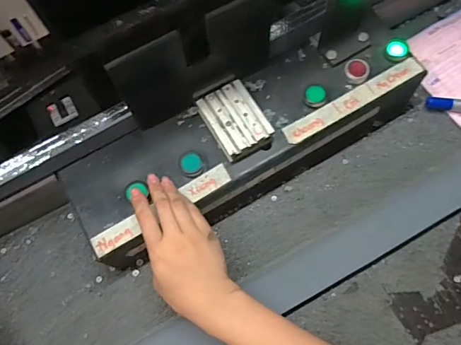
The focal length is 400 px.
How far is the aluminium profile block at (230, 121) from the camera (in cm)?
46.8
